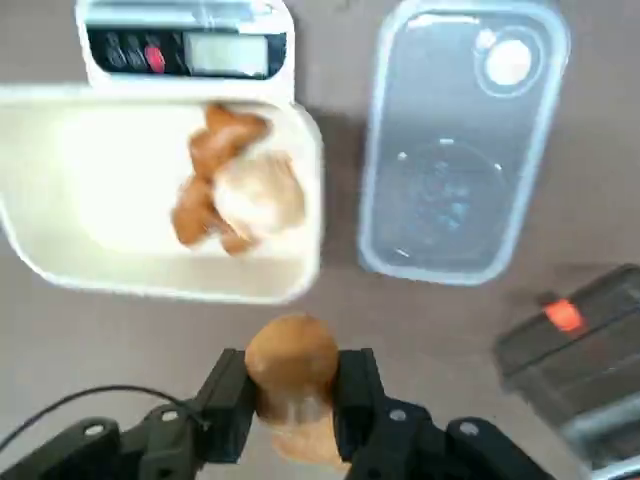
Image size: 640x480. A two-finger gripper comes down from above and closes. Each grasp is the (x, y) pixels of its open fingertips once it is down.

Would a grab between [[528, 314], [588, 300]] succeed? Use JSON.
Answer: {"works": true}

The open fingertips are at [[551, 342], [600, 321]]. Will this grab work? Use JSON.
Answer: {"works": false, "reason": "misses"}

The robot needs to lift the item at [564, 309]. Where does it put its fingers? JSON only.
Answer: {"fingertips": [[535, 319], [583, 295]]}

